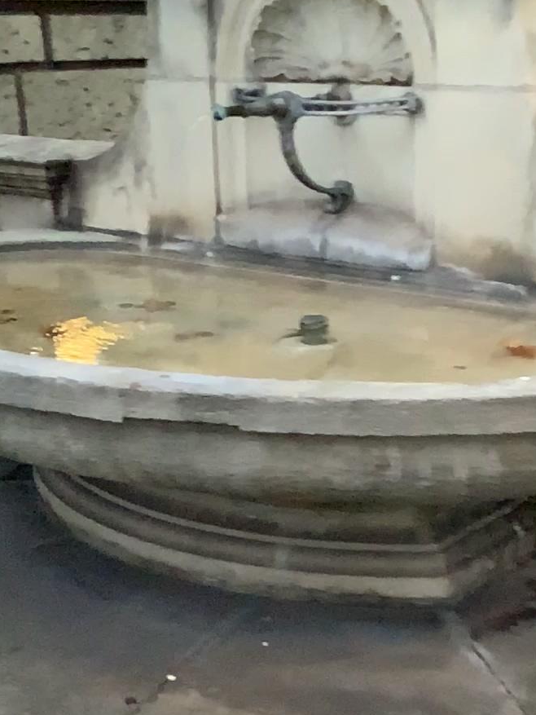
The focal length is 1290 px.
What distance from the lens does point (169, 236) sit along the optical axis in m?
4.69

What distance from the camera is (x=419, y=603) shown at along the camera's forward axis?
3478mm

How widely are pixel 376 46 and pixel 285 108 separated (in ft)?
1.16

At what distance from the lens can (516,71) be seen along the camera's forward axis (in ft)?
11.9

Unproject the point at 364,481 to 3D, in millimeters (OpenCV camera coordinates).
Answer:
(215, 275, 2858)

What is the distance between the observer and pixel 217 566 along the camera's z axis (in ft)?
11.9

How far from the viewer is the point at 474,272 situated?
12.7 feet

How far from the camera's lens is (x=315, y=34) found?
421cm

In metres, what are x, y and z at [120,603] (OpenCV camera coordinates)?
(-0.41, 0.68, 3.57)

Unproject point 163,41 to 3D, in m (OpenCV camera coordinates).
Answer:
(-0.36, -1.08, 4.55)

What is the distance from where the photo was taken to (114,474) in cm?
314

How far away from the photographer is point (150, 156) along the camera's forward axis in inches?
184

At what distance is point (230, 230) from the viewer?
4516 mm
